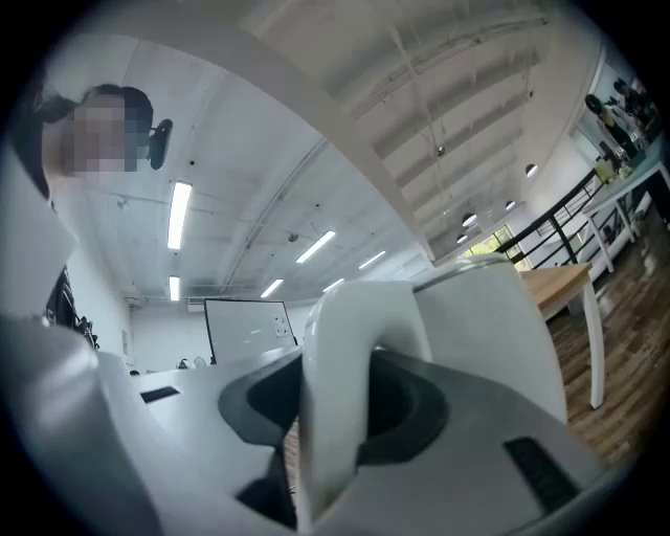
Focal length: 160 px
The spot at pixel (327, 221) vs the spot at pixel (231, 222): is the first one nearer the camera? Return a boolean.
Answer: False
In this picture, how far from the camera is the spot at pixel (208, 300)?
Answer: 5 feet.
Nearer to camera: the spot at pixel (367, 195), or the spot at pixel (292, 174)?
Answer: The spot at pixel (292, 174).
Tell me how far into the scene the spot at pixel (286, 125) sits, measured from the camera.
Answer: 6 feet.
